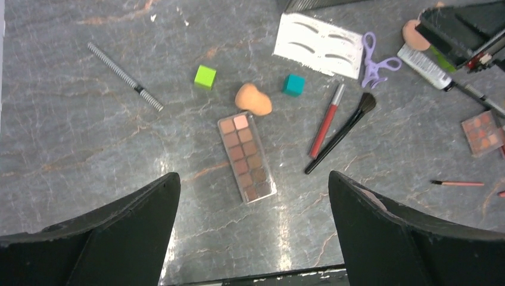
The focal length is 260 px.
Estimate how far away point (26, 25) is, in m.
0.339
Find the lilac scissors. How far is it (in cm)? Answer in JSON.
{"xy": [372, 77], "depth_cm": 41.2}
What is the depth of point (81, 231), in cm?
6.7
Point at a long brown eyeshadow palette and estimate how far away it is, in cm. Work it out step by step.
Position in the image: (237, 126)
Edge pixels: (233, 116), (260, 198)
Apparent size = √((260 - 233)² + (198 - 116)²) = 86 px
True size ≈ 12.9 cm
Depth = focal length × true size / apparent size = 260 × 12.9 / 86 = 39.0 cm
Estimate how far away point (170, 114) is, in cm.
36.9
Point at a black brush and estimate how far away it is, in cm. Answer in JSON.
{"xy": [367, 102], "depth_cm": 42.5}
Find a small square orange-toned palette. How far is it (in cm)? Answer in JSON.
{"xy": [483, 133], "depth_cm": 47.8}
